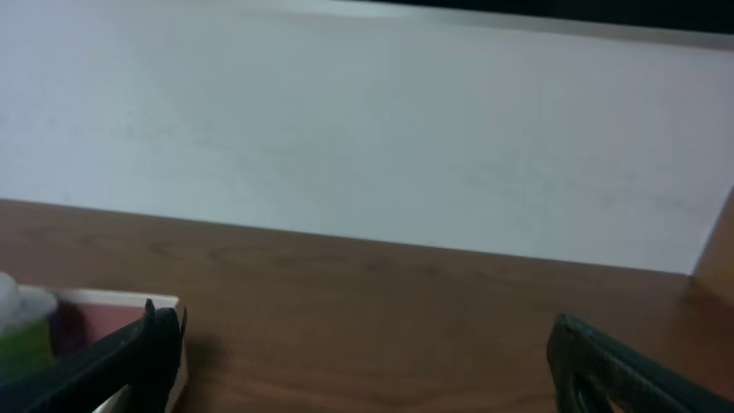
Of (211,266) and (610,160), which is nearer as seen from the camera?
(211,266)

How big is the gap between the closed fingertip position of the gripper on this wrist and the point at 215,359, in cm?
34.0

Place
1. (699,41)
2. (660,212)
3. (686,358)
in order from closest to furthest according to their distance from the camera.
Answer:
1. (686,358)
2. (699,41)
3. (660,212)

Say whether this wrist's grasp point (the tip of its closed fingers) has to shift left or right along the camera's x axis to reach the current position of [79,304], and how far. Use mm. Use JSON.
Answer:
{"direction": "left", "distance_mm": 242}

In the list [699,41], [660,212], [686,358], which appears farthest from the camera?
[660,212]

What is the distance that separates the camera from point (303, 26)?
0.542 metres

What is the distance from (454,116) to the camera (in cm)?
57.1

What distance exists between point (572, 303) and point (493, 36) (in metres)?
0.399

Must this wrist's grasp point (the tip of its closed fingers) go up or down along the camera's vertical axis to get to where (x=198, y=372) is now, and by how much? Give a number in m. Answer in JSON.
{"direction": "down", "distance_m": 0.127}

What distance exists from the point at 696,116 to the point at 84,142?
978mm

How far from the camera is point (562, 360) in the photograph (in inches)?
3.50

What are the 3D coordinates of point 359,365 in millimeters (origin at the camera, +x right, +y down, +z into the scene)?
(-4, 166, 385)

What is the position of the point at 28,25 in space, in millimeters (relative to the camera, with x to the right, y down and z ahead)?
(-520, -277, 573)

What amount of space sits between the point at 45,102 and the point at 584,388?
81.4cm

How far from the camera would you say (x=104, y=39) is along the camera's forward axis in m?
0.570

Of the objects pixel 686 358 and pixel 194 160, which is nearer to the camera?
pixel 686 358

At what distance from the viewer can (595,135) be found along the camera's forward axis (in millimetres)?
567

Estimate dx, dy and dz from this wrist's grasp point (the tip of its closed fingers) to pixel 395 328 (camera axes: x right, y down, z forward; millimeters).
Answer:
(37, 112, 347)

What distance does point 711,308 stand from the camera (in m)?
0.551

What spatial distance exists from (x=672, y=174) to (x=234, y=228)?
0.719 metres

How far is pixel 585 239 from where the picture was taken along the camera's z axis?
0.627m

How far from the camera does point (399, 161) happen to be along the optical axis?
60.2cm

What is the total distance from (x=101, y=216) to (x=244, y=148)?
28.7 cm

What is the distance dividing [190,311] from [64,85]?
0.458 m

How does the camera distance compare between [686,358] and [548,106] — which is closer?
[686,358]

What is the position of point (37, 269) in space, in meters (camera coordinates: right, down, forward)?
(-0.431, 0.085, 0.486)

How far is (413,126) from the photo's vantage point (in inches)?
22.87
